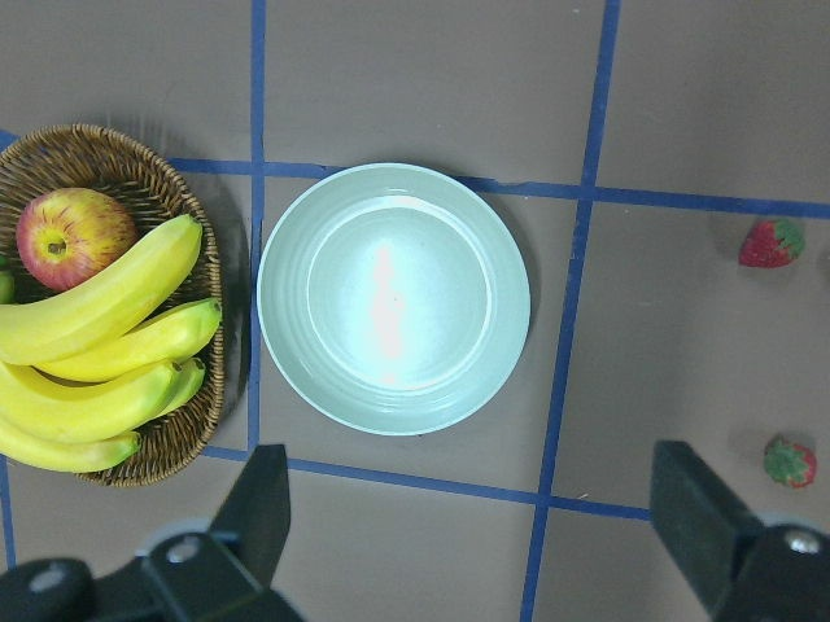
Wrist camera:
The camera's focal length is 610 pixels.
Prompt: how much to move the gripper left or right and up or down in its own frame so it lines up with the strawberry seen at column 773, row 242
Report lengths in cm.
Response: Shift 20 centimetres to the right and 3 centimetres up.

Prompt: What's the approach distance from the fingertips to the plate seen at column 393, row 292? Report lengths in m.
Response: Close to 0.29 metres.

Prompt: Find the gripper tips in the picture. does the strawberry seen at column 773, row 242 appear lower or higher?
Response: The strawberry seen at column 773, row 242 is higher in the picture.

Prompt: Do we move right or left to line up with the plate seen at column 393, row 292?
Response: I'd say left.

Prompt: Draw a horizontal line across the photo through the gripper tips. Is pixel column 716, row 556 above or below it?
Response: In the photo, pixel column 716, row 556 is below the gripper tips.

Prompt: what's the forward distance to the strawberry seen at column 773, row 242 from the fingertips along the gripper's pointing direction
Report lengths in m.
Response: 0.23 metres in the pointing direction.

